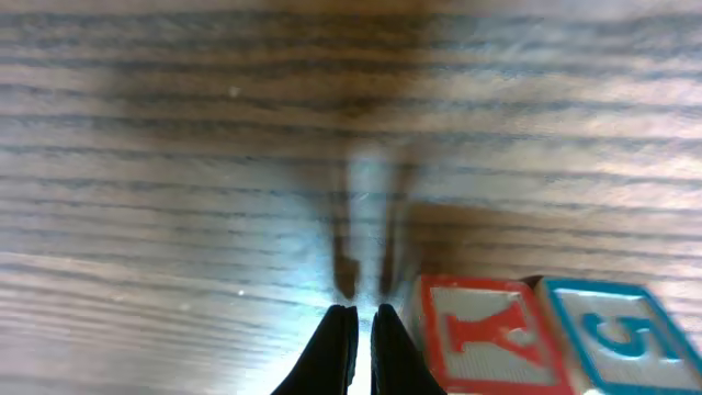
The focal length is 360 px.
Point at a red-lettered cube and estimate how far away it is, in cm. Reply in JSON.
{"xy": [480, 337], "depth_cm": 7.7}
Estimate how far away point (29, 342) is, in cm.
12.0
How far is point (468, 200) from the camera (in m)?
0.077
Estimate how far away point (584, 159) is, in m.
0.070
